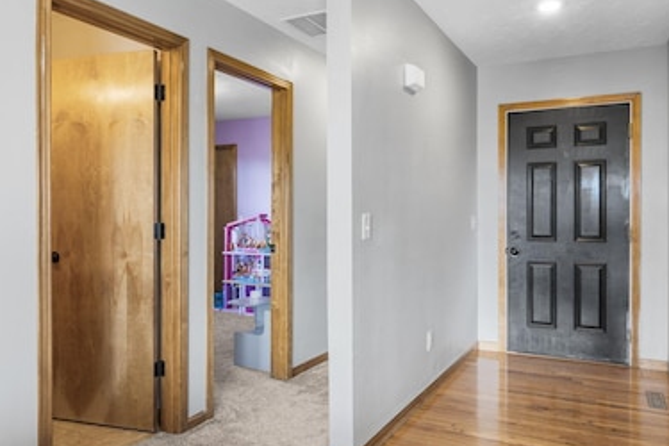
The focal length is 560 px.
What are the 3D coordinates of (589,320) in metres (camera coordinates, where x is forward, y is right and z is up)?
(4.37, 2.00, -0.76)

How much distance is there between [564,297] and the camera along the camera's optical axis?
14.6ft

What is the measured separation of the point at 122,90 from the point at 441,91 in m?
2.03

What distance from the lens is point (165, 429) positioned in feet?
9.76

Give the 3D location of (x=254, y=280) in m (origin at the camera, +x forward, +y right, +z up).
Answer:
(6.38, -0.92, -0.66)

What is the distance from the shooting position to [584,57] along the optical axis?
432cm

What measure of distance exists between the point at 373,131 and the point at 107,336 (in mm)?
1842

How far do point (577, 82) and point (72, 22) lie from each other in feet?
11.8

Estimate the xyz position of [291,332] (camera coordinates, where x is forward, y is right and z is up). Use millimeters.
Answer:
(3936, -301, -773)

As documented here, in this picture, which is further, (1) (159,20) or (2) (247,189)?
(2) (247,189)

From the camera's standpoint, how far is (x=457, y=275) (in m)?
4.14

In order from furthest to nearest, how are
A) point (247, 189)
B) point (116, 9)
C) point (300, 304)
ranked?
point (247, 189) > point (300, 304) > point (116, 9)

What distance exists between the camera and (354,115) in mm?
2498

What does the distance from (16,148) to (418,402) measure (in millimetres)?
2504

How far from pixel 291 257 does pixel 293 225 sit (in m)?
0.23

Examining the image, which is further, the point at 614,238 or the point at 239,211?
the point at 239,211

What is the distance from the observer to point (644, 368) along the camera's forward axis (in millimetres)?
4181

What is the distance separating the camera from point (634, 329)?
4230mm

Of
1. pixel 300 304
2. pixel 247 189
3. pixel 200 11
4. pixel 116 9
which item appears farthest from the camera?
pixel 247 189

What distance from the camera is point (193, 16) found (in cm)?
302

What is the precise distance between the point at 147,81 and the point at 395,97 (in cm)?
132

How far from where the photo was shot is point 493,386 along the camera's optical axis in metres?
3.77

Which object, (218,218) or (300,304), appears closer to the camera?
(300,304)
